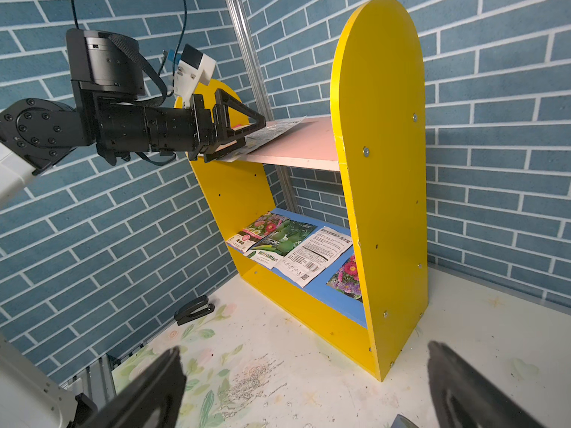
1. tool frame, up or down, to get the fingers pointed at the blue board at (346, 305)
down
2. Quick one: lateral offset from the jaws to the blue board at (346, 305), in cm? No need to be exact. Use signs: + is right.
+8
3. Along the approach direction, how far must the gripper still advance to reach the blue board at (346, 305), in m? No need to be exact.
0.27
